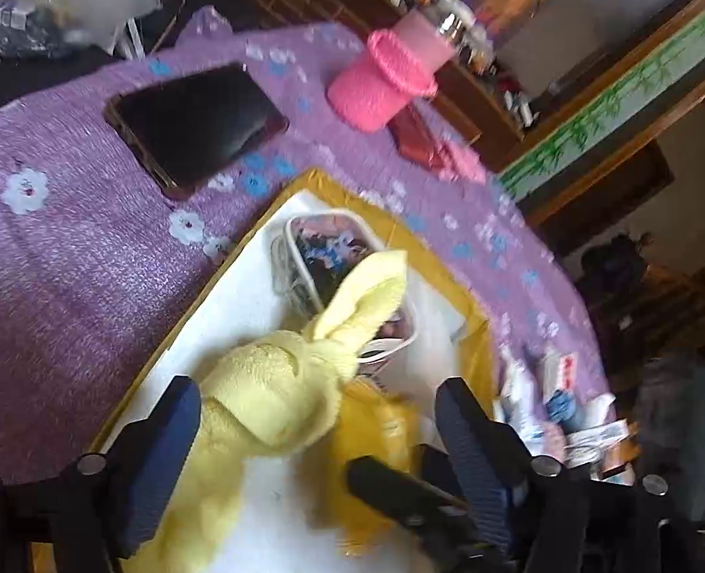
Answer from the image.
Question: Locate a pink knitted basket with one point.
Answer: <385, 82>

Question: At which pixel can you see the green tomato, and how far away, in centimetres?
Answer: I can't see the green tomato here.

Question: Estimate how far the surface at <262, 46> lies from the black phone seen at <199, 128> in the physical scene. Roughly is fine.
Answer: roughly 20 cm

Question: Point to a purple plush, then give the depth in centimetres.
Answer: This image doesn't seem to have a purple plush in it.

Question: From where this photo was taken, how far away is the surface at <341, 119>? Roughly is fine.
Answer: roughly 42 cm

